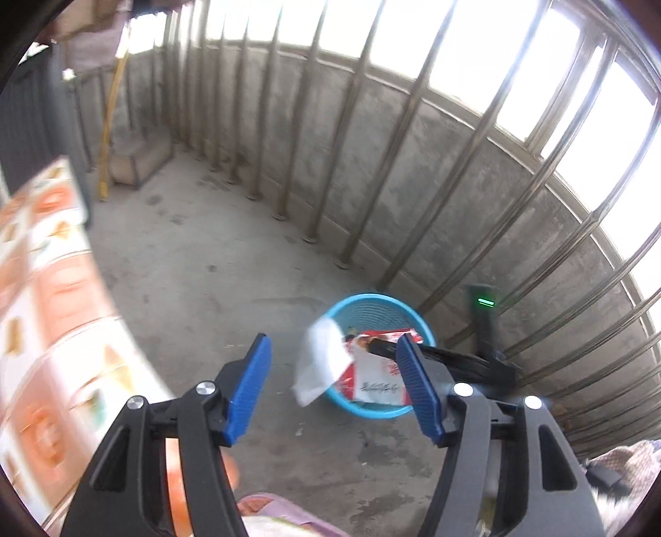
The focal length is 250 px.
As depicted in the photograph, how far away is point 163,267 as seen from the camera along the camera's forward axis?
0.647 meters

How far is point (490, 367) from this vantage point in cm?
17.4

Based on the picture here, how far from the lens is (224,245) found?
2.458 ft

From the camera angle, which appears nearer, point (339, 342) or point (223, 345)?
point (339, 342)

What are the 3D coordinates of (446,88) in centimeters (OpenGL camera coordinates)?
(29.3, 48.2, -45.9)

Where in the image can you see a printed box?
(53, 331)

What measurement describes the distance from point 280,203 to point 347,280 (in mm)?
346

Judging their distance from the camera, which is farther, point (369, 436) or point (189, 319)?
point (189, 319)

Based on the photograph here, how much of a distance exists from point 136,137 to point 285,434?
137.1 centimetres

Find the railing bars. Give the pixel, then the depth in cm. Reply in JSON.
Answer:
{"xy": [398, 134], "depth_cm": 46.0}

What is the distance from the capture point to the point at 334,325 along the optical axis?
1.457 ft

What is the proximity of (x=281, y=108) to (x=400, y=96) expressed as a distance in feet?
1.454

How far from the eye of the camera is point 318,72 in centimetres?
58.1

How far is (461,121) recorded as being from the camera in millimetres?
464

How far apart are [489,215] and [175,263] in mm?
899

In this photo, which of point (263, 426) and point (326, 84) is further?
point (326, 84)

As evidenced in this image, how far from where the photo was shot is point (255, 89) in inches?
25.44

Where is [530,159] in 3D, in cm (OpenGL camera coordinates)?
(47.7, 28.5, -41.5)

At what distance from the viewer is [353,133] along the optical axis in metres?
0.657

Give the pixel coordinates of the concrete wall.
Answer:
(433, 186)
